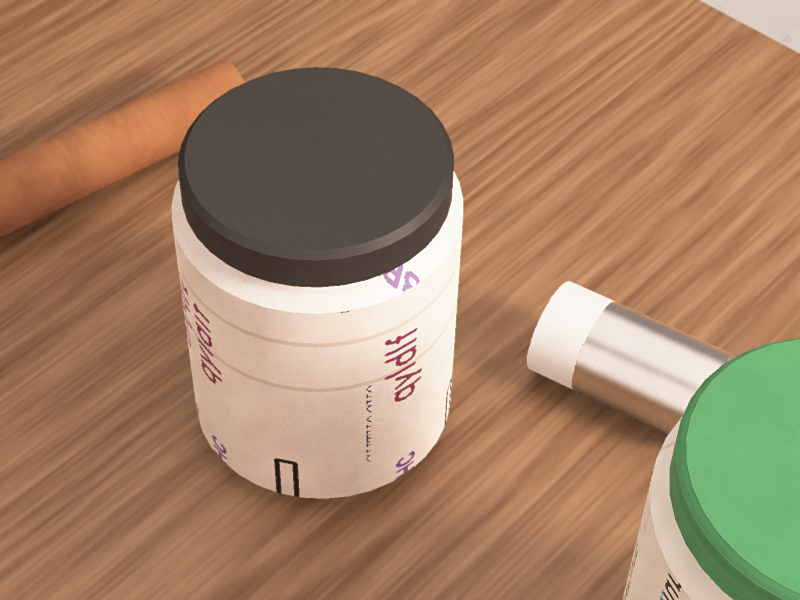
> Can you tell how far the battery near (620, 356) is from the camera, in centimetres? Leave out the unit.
51.9
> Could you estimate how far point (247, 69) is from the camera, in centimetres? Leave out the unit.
65.4
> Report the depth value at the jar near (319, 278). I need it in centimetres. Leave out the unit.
43.5
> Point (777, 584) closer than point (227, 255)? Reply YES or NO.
YES
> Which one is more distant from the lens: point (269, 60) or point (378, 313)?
point (269, 60)
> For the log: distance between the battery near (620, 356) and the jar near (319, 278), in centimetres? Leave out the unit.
12.9
